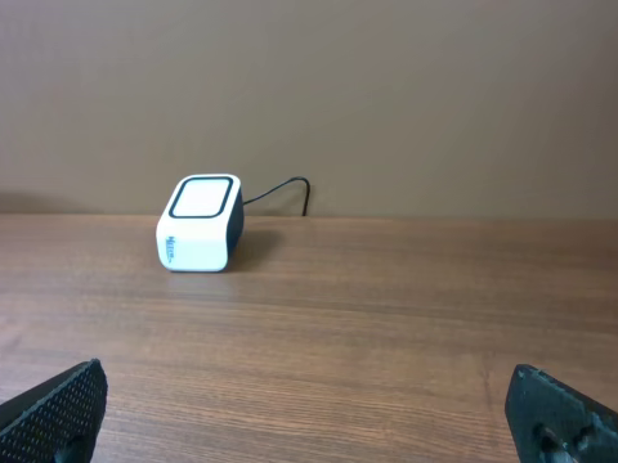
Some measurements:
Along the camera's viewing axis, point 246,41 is 21.5 inches out.
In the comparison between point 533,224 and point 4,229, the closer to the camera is point 533,224.
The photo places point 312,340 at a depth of 15.2 inches.
